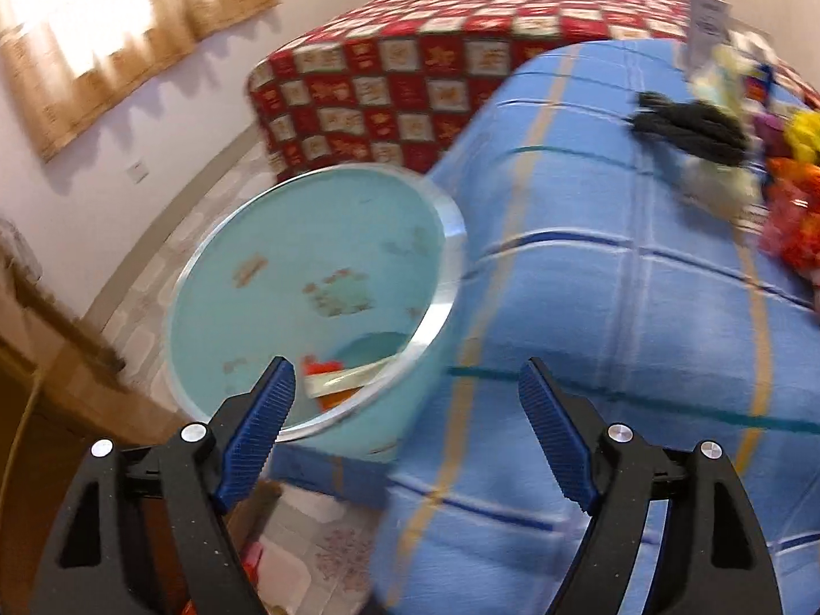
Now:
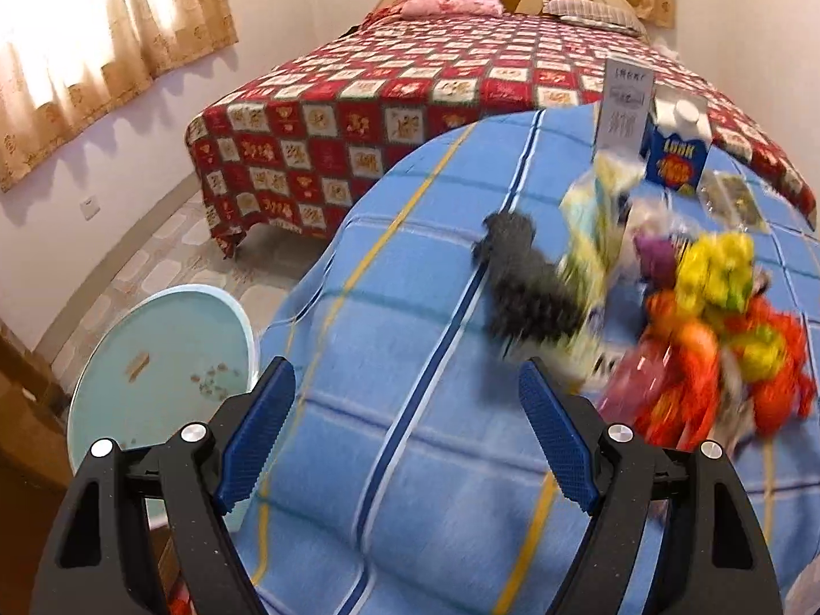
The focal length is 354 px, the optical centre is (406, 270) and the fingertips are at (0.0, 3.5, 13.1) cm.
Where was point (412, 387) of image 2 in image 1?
[627, 215]
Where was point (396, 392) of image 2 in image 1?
[616, 218]
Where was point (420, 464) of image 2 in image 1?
[660, 273]
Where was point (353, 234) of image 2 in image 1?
[512, 110]
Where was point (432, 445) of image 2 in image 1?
[664, 257]
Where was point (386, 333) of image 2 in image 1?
[587, 176]
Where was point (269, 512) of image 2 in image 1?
[471, 385]
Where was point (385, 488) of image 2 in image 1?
[637, 299]
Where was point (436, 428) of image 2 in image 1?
[660, 244]
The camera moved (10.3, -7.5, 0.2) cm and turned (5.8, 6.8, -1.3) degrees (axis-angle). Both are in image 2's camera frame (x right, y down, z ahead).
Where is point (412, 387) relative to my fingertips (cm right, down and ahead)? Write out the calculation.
Match in image 1: (627, 215)
Lens distortion: too large to triangulate
Depth ≈ 18.5 cm
Right of the camera ≈ 0.3 cm
Down from the camera ≈ 6.4 cm
Offset = (right, down, depth) - fingertips = (0.3, 6.4, 18.5) - (0.0, 3.5, 13.1) = (0.3, 2.9, 5.4) cm
If I closed now, would that point be between the fingertips? no
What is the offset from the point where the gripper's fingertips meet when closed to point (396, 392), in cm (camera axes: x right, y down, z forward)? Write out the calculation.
Match in image 1: (616, 218)
Lens distortion: too large to triangulate
Depth ≈ 18.4 cm
Right of the camera ≈ -0.5 cm
Down from the camera ≈ 6.6 cm
Offset = (right, down, depth) - fingertips = (-0.5, 6.6, 18.4) - (0.0, 3.5, 13.1) = (-0.5, 3.1, 5.3) cm
If I closed now, would that point be between the fingertips? no
